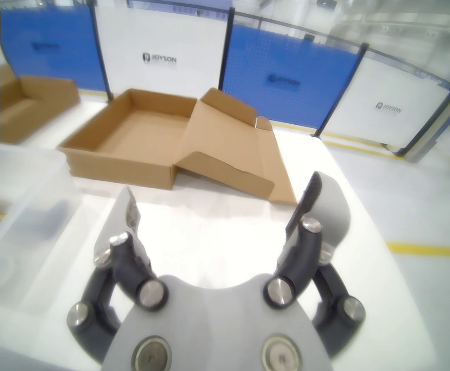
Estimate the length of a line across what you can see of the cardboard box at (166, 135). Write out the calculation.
Actual size ~ 49.1 cm
Edges: (85, 126), (278, 149)
Size in the image = sqrt((278 - 85)**2 + (149 - 126)**2) = 194 px
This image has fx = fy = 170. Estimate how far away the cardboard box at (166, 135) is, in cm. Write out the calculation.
Distance = focal length * actual size / size in the image = 170 * 49.1 / 194 = 43.0 cm
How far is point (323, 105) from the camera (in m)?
2.21
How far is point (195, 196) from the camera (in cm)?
34.1
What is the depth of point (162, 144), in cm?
44.0
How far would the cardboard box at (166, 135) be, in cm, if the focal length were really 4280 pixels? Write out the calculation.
Distance = focal length * actual size / size in the image = 4280 * 49.1 / 194 = 1083.2 cm
